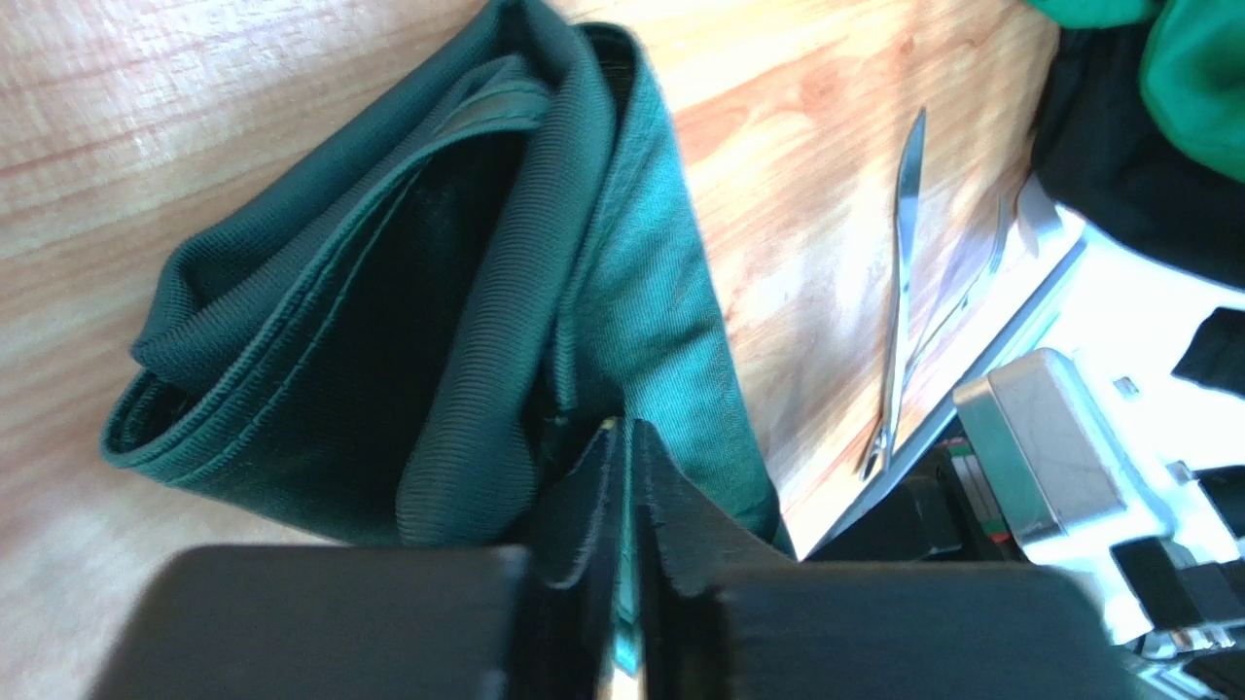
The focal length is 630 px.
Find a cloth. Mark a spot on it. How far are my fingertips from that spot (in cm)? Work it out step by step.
Where the fingertips would meet: pixel (628, 437), depth: about 14.9 cm
Cloth: pixel (1164, 205), depth: about 29.2 cm
Ahead = object depth - fingertip depth = 29.2 - 14.9 = 14.3 cm
Right of the fingertips: about 25.0 cm
Down from the fingertips: about -9.0 cm
Total distance = sqrt(ahead^2 + right^2 + down^2) = sqrt(14.3^2 + 25.0^2 + (-9.0)^2) = 30.2 cm
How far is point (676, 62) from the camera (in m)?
0.130
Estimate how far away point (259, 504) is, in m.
0.099
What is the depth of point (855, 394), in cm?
29.9
